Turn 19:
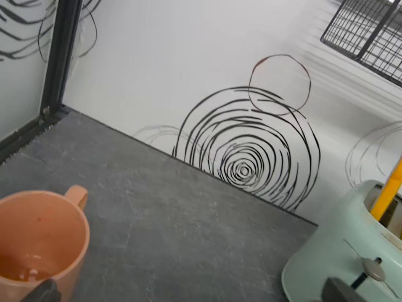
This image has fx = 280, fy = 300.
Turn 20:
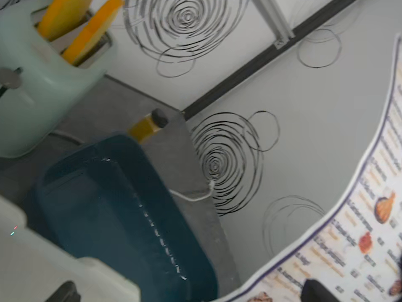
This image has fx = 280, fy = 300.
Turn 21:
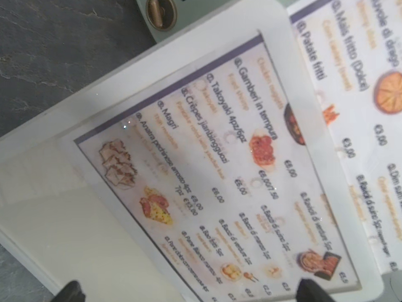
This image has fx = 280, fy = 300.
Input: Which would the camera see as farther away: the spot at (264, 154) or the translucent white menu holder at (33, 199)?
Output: The translucent white menu holder at (33, 199).
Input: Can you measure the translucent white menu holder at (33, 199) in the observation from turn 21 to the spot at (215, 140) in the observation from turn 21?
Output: About 0.110 m.
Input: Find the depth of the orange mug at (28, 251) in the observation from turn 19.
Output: About 0.290 m.
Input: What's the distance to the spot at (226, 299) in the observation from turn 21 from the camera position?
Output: About 0.184 m.
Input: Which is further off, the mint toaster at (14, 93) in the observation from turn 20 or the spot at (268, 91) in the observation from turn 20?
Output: The spot at (268, 91) in the observation from turn 20.
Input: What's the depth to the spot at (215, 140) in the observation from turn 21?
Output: About 0.131 m.
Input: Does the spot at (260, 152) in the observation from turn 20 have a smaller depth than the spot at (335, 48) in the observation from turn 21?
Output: No.
